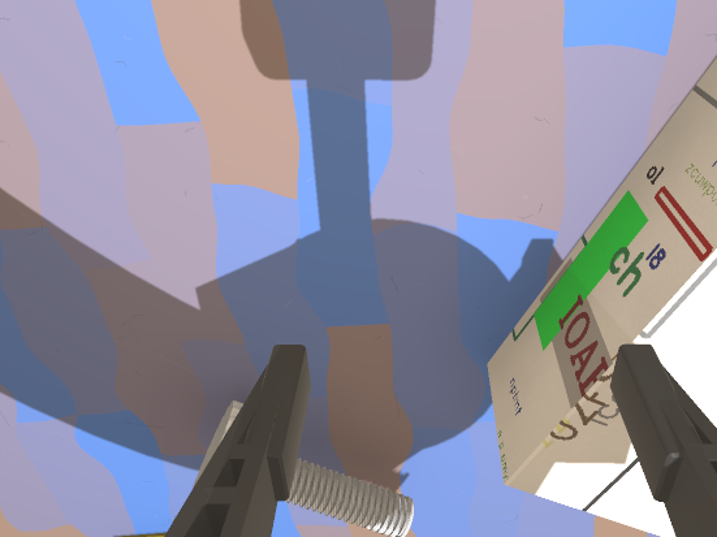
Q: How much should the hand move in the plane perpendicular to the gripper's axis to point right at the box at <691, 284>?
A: The gripper is lined up with the box once it moves 5.2 centimeters right and 1.1 centimeters up.
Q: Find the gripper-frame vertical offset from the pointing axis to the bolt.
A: In the gripper frame, the vertical correction needed to align with the bolt is 10.6 centimeters down.
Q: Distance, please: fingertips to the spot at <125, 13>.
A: The Euclidean distance from the gripper fingertips to the spot at <125, 13> is 12.2 centimeters.
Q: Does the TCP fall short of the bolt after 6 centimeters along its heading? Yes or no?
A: no
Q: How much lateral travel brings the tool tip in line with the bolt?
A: The lateral move that lines the hand up with the bolt is 3.8 centimeters left.
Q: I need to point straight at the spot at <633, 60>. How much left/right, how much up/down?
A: Aiming the tool tip at the spot at <633, 60> without moving forward requires 4.8 centimeters right and 4.7 centimeters up.
